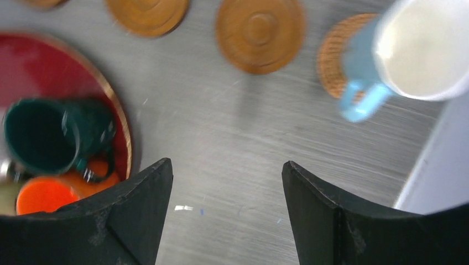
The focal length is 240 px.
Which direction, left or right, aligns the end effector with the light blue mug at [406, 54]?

Should be right.

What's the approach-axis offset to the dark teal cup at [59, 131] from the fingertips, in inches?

Looks like 5.1 inches.

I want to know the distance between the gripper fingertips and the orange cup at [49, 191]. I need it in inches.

About 9.5 inches straight-line.

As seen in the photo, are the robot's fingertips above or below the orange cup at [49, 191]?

The robot's fingertips appear above the orange cup at [49, 191] in the photo.

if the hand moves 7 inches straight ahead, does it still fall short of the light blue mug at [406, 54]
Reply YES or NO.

NO.

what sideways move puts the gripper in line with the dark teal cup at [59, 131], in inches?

That's 9.1 inches to the left.

